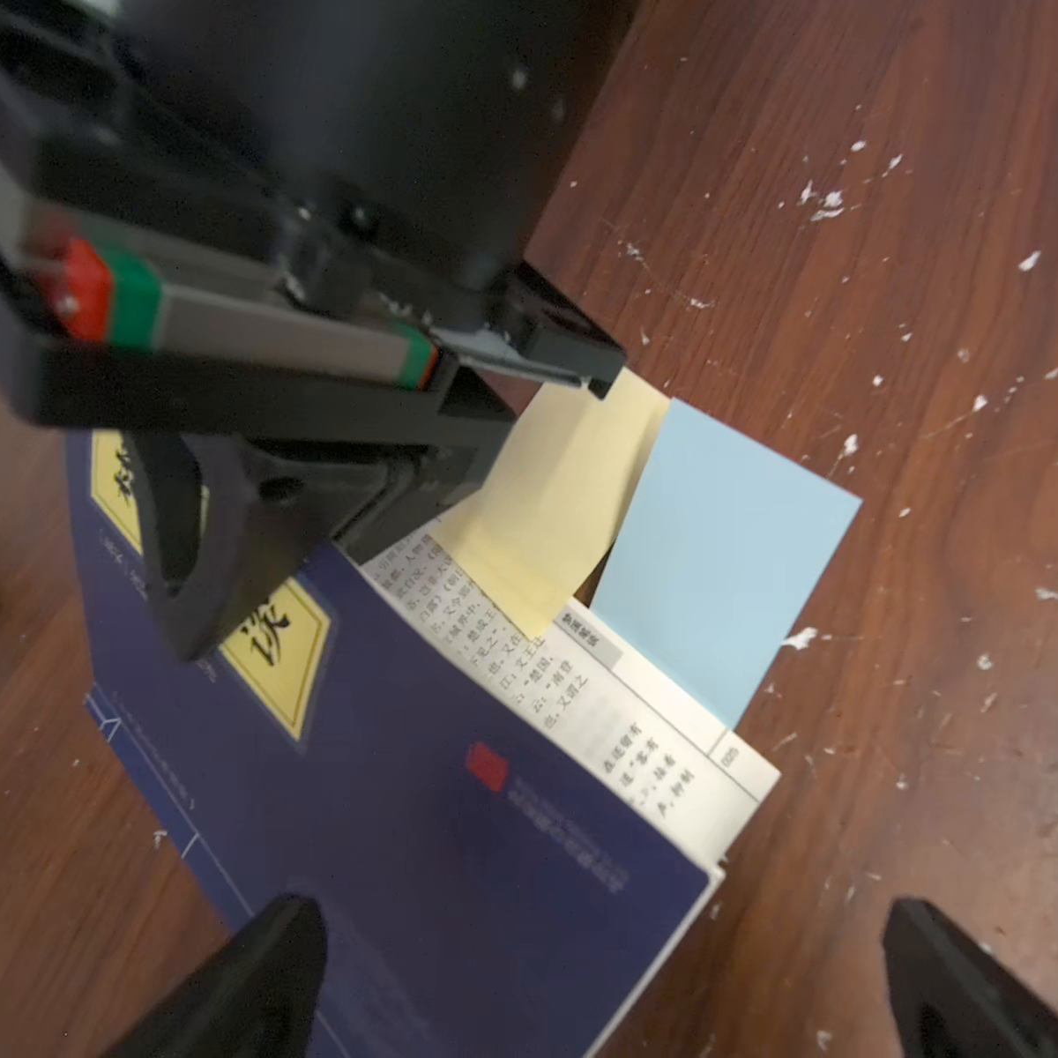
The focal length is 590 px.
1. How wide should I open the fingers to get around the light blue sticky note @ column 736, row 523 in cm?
5.3 cm
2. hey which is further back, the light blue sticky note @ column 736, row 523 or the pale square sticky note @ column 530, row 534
the pale square sticky note
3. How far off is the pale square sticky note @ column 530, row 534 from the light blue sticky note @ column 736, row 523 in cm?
6.9 cm
